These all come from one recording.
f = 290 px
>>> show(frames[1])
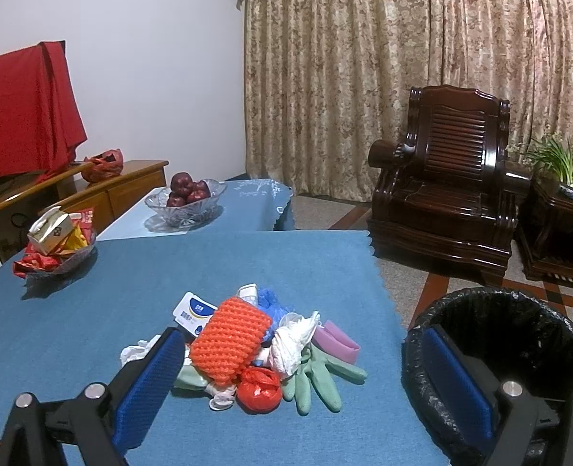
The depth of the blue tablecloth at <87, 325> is 46 cm.
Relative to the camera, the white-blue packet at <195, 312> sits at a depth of 43 cm.
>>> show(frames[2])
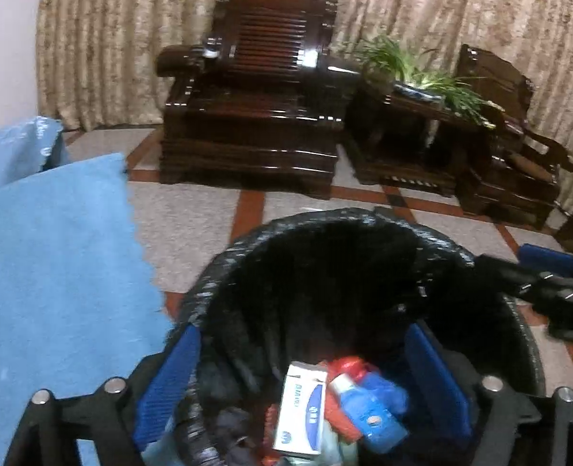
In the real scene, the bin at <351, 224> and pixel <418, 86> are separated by 131 cm, point to point.
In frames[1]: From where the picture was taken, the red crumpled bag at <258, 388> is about 31 cm away.
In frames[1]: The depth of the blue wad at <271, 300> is 45 cm.
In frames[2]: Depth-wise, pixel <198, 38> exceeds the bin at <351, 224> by 118 cm.
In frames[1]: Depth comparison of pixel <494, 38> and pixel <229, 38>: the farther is pixel <229, 38>.
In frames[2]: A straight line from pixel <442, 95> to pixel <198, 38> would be 147 cm long.
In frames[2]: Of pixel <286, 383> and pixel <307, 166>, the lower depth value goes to pixel <286, 383>.
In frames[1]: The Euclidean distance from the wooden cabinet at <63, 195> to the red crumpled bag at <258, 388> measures 138 cm.
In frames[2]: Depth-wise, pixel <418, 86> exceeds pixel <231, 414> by 100 cm.
